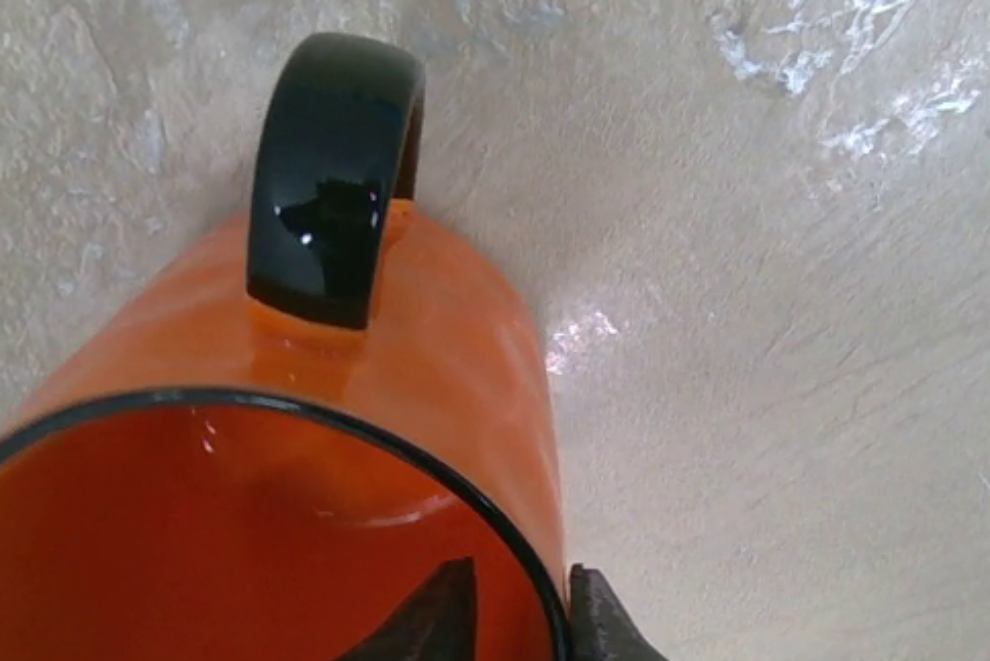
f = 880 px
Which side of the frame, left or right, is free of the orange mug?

right

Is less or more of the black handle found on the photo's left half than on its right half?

more

